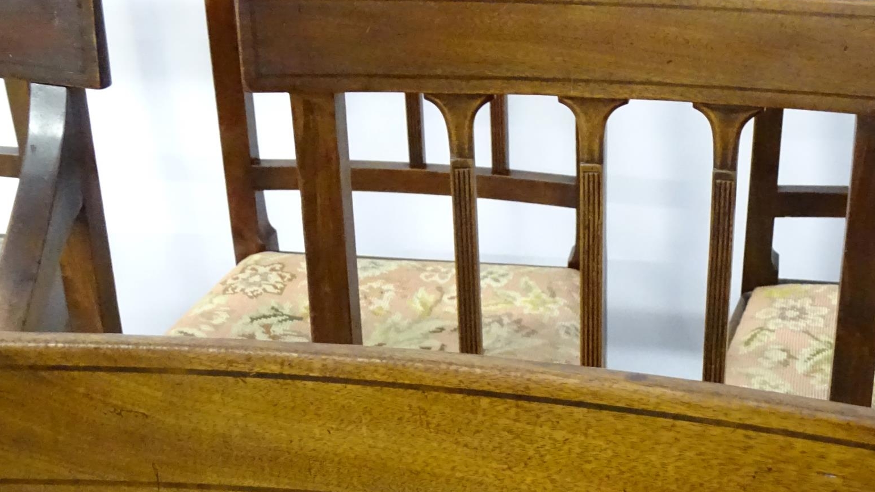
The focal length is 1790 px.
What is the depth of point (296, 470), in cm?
84.7
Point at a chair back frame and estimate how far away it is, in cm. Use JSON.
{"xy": [590, 84], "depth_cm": 118.6}
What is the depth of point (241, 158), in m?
1.60
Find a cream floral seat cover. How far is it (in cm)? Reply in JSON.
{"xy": [398, 307], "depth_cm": 153.6}
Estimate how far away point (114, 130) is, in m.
1.87
